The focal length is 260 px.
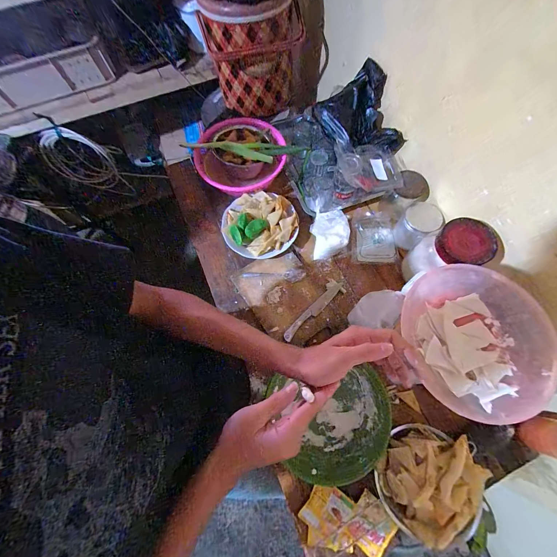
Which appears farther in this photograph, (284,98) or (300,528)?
(284,98)

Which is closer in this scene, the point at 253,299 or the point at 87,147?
the point at 253,299

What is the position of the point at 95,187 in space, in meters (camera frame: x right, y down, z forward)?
(-0.861, -0.431, 1.219)

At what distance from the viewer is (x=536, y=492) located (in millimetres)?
668

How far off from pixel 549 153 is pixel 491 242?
156mm

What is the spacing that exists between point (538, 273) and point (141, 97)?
4.719 feet

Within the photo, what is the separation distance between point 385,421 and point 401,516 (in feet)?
0.49

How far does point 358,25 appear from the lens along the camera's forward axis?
93.4cm

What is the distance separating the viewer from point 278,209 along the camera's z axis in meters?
0.69

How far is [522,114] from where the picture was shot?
417 mm

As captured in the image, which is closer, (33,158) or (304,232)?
(304,232)

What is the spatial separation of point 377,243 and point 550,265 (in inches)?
12.92

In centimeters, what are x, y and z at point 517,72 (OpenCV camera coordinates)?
(37.6, -32.4, 39.6)

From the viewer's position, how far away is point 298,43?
2.635 feet

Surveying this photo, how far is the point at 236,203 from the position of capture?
0.72 metres

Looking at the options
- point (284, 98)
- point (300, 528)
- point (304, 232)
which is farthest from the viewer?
point (284, 98)

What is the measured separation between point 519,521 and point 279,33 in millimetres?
1938

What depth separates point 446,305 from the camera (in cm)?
41.7

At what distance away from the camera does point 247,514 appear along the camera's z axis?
112.8cm

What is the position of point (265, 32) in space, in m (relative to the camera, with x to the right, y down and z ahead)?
(-0.034, -0.691, 0.711)

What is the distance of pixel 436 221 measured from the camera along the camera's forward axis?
2.199ft

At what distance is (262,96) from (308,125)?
233mm

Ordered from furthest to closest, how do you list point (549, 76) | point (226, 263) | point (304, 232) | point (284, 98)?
point (284, 98) → point (304, 232) → point (226, 263) → point (549, 76)
